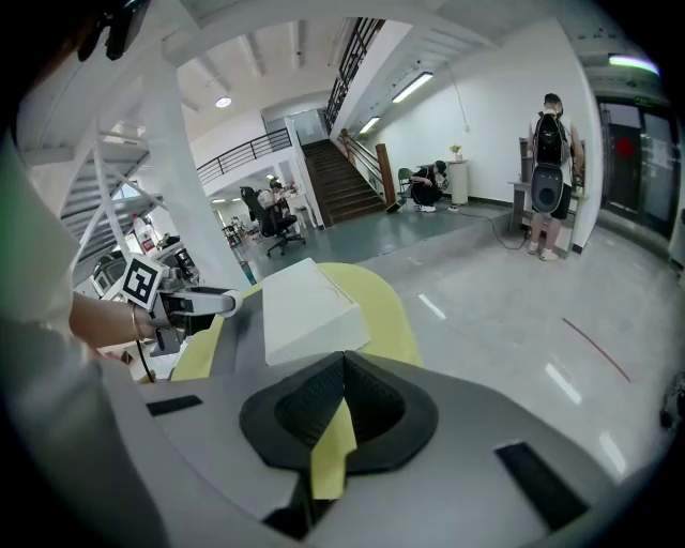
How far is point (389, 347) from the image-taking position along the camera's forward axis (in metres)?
0.231

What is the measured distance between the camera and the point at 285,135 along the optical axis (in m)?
5.174

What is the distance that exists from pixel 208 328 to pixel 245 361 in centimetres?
9.9

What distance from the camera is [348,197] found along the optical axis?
3.410 metres

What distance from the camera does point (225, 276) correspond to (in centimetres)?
110.6

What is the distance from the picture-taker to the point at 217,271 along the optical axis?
1055 mm

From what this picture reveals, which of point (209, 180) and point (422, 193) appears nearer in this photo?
point (422, 193)

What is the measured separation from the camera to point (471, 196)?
7.756 ft

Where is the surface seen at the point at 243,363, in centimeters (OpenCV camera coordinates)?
(-19.3, 17.3, 25.1)

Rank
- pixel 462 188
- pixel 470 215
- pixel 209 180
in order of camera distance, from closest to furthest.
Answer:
1. pixel 470 215
2. pixel 462 188
3. pixel 209 180

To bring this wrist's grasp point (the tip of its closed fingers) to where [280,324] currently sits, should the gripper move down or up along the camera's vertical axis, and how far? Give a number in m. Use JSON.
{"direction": "down", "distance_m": 0.024}

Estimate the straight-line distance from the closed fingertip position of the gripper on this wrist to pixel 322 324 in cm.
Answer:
9.4

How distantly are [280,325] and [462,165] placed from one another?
10.663ft

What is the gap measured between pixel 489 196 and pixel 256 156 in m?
7.536

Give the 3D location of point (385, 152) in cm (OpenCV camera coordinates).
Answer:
(74.8, -225.3, 260.0)

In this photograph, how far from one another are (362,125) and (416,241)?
4.936 meters

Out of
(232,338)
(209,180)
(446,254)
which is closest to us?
(232,338)

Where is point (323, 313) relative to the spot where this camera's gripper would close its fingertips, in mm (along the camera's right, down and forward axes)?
(-24, 3, 110)

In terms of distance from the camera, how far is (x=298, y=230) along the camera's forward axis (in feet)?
10.851

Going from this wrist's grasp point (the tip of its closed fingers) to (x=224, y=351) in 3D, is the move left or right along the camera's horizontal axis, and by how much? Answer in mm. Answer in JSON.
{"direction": "left", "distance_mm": 222}

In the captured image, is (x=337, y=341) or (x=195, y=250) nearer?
(x=337, y=341)

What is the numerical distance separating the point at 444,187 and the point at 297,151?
256.7 cm

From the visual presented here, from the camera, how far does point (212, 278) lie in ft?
3.467

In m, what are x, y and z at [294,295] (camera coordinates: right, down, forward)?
(-0.091, 0.043, 0.279)

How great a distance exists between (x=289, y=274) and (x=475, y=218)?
2.320 m

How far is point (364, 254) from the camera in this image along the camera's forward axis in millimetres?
1599
